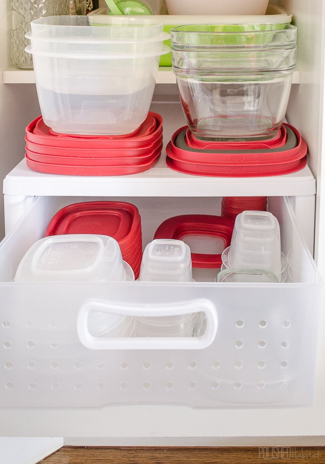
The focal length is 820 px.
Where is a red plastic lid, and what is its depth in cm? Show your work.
Location: (236, 169)
Endpoints: (167, 165), (302, 168)
Span in pixels = sqrt((302 - 167)^2 + (168 - 165)^2) = 135 px
Actual span: about 18.0 cm
Distance from the camera = focal length * actual span / span in pixels = 820 * 18.0 / 135 = 109.3 cm
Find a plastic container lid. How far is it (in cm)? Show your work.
Location: (239, 156)
Endpoints: (166, 150), (306, 150)
Span in pixels = 306 - 166 = 140 px
Actual span: about 18.6 cm
Distance from the camera = focal length * actual span / span in pixels = 820 * 18.6 / 140 = 108.9 cm
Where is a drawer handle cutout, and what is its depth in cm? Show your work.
Location: (142, 315)
Endpoints: (76, 327), (216, 323)
Span in pixels = sqrt((216 - 76)^2 + (327 - 323)^2) = 140 px
Actual span: about 15.3 cm
Distance from the camera = focal length * actual span / span in pixels = 820 * 15.3 / 140 = 89.6 cm
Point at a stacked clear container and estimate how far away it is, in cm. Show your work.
Location: (234, 78)
Endpoints: (172, 67), (289, 87)
Span in pixels = sqrt((289 - 172)^2 + (87 - 67)^2) = 119 px
Actual span: about 16.0 cm
Distance from the camera = focal length * actual span / span in pixels = 820 * 16.0 / 119 = 110.3 cm
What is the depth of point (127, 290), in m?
0.898
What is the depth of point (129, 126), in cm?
112.0
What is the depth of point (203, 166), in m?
1.088
